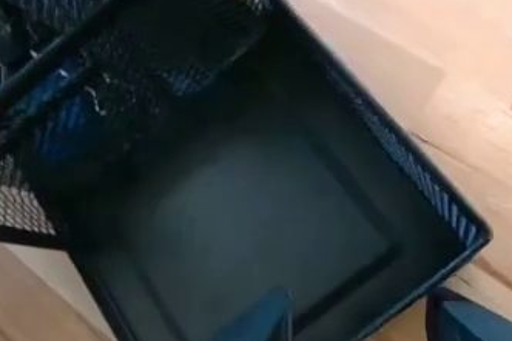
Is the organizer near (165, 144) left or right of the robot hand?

Should be left.

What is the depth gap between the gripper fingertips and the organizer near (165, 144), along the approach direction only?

Looks like 72 millimeters.

